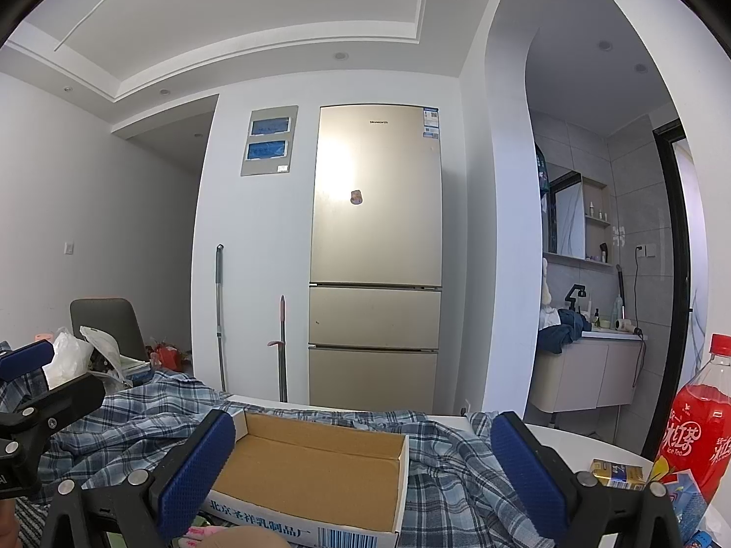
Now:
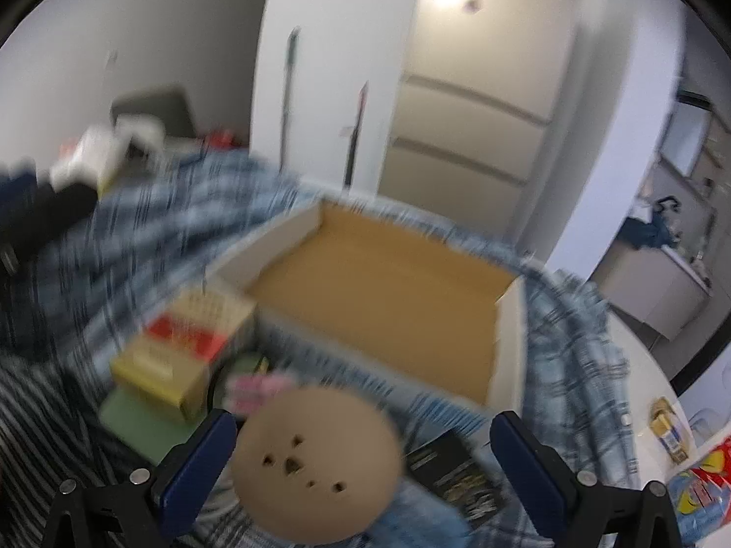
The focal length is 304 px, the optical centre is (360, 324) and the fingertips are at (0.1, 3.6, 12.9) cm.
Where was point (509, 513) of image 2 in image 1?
out of view
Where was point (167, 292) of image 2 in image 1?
[134, 475]
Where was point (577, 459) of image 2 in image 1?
out of view
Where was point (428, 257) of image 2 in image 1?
[339, 440]
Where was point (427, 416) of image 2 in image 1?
[333, 546]
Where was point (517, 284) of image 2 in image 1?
[406, 441]
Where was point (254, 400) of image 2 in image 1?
[200, 540]
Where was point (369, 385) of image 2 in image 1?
[285, 530]
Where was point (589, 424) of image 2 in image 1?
[498, 519]
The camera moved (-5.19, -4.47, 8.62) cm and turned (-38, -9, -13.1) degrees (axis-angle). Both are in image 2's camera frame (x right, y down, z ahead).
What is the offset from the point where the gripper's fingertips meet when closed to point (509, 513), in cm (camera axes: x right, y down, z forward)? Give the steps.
In image 1: out of view, so can't triangulate
Estimated depth ≈ 16.0 cm
Right of the camera ≈ 10.2 cm
Down from the camera ≈ 12.9 cm
Offset = (right, down, depth) − fingertips = (10.2, 12.9, 16.0) − (0.1, 3.6, 12.9) = (10.1, 9.3, 3.1) cm
Is that point where the fingertips would close? no
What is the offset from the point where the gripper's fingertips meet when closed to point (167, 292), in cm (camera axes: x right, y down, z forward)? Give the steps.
In image 1: (134, 475)
Lens distortion: too large to triangulate
Estimated depth ≈ 24.3 cm
Right of the camera ≈ -18.2 cm
Down from the camera ≈ -3.0 cm
Offset = (right, down, depth) − fingertips = (-18.2, -3.0, 24.3) − (0.1, 3.6, 12.9) = (-18.3, -6.6, 11.4) cm
Is that point where the fingertips would close? no
